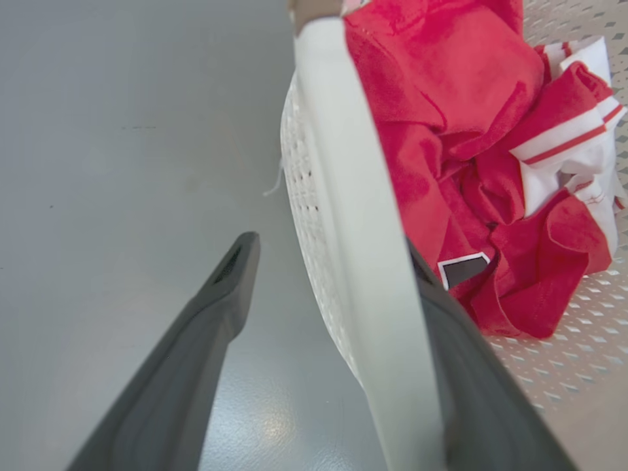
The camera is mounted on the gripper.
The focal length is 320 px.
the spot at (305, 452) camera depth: 23.5 centimeters
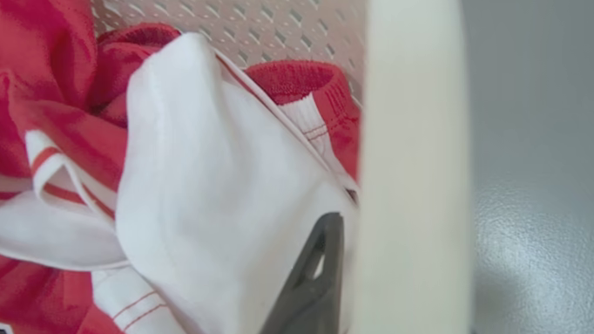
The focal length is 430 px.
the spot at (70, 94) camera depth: 18.0 centimeters
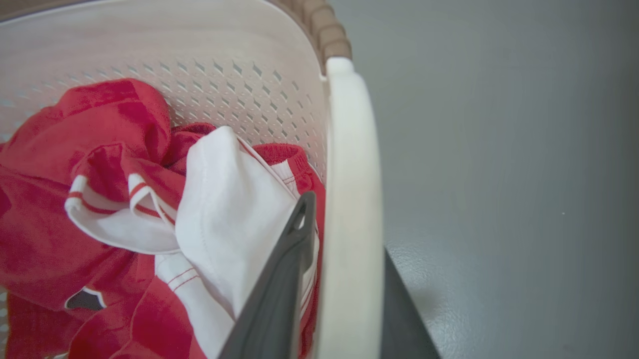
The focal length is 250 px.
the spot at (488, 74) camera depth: 20.2 centimeters
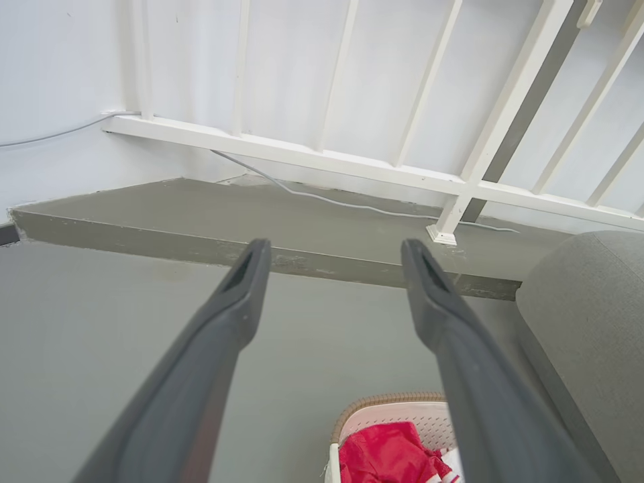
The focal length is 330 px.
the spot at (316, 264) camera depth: 78.2 centimeters
